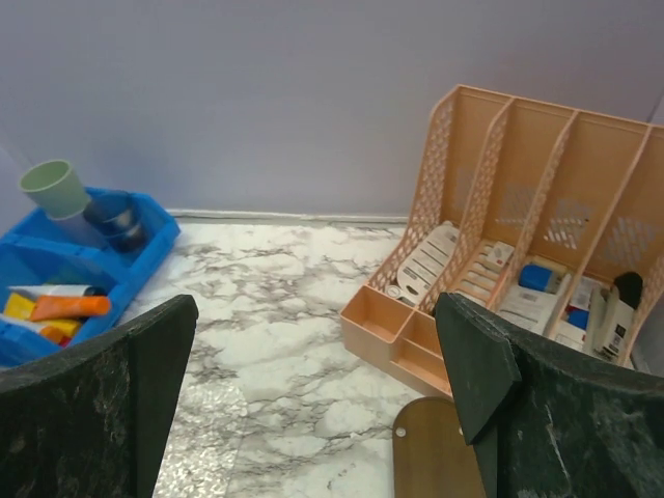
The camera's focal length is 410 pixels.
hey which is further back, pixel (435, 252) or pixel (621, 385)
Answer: pixel (435, 252)
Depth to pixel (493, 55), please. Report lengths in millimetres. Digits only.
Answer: 572
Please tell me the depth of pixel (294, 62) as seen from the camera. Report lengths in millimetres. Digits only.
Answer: 617
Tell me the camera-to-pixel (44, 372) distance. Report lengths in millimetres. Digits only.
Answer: 79
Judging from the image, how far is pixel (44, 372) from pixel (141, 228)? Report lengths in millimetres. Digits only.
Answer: 724
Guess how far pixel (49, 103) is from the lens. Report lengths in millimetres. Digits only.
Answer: 730
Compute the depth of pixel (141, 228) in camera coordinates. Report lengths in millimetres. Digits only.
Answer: 738
